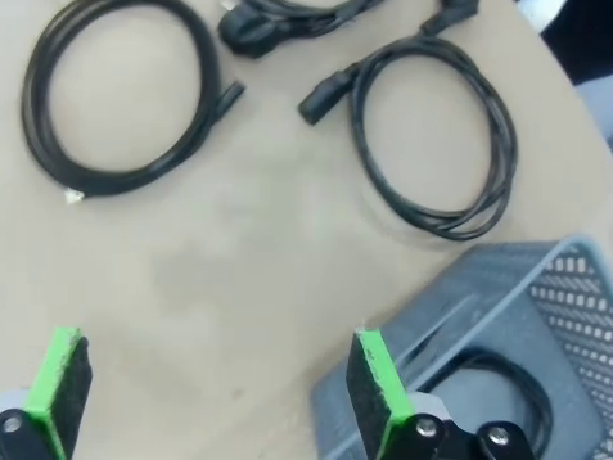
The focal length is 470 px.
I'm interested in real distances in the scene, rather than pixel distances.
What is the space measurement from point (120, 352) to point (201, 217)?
0.414 ft

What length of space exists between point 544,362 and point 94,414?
39.7cm

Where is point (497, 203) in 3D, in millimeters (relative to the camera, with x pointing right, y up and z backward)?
(164, 22, -379)

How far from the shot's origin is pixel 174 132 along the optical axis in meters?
0.345

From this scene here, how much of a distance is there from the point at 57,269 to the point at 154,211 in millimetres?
94

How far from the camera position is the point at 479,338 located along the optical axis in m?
0.373

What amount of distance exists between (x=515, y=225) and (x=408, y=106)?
0.140 metres

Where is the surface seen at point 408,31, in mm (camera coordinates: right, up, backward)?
(87, 168, -369)

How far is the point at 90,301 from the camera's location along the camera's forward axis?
1.111 feet

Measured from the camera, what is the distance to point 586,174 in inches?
15.34

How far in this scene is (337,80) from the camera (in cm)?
34.3

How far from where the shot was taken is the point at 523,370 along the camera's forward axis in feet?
1.218

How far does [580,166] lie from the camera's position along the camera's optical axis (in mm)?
389

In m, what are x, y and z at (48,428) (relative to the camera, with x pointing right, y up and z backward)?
(-0.055, -0.043, -0.084)

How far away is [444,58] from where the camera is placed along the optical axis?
36.0 centimetres

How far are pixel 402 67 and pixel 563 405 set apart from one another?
35.3cm

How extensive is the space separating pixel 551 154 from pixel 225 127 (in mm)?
289

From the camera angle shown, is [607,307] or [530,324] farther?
[530,324]

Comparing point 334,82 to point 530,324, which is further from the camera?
point 530,324

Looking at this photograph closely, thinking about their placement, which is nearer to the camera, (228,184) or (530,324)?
(228,184)

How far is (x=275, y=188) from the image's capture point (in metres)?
0.356

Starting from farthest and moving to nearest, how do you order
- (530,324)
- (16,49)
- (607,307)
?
1. (530,324)
2. (16,49)
3. (607,307)

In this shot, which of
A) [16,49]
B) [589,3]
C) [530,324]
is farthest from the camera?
[589,3]
